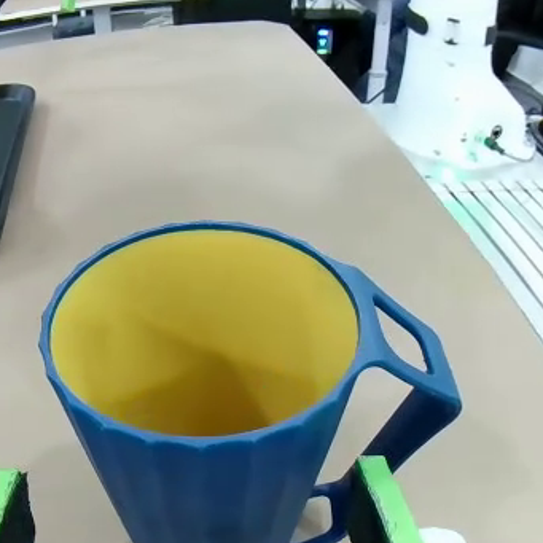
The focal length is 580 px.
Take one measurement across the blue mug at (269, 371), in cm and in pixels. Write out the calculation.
Physical span ≈ 8.8 cm
Edges: (93, 463), (398, 305)
Span in the image = √((398 − 93)² + (463 − 305)²) = 343 px
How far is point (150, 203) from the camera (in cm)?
39.2
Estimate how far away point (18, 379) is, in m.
0.280
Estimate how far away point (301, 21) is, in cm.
251.6
